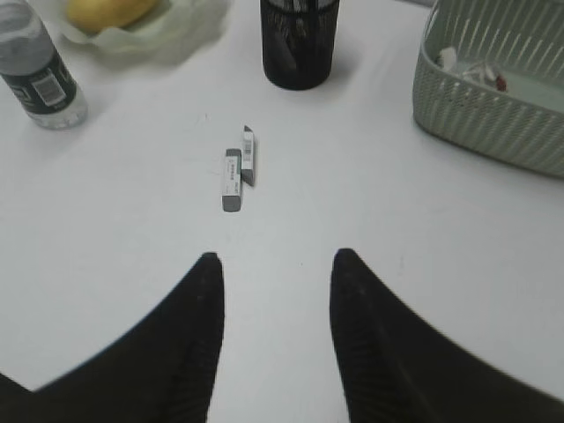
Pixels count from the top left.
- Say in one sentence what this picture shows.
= A dark two-fingered gripper is over a white table with two small grey sticks on it and several larger objects along the far edge.
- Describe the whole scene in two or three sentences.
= Two small grey stick-like objects lie side by side on a white tabletop, with the dark fingers of a gripper reaching in from the bottom. Along the top edge are a clear container with a dark band, a yellow object on pale wrapping, a black cylinder and a grey-green basket holding a few small items.
- dist the point at <332, 382> to the point located at <480, 71>, in mm? Number only.
= 334
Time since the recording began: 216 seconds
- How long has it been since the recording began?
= It has been 216 seconds since the recording began.
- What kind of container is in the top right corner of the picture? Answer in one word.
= Basket
- Depth of the point at <204, 33> from the viewer, in mm? Number only.
= 508
- Give the depth of the point located at <480, 71> relative to the camera. I need it in mm. Number only.
= 443
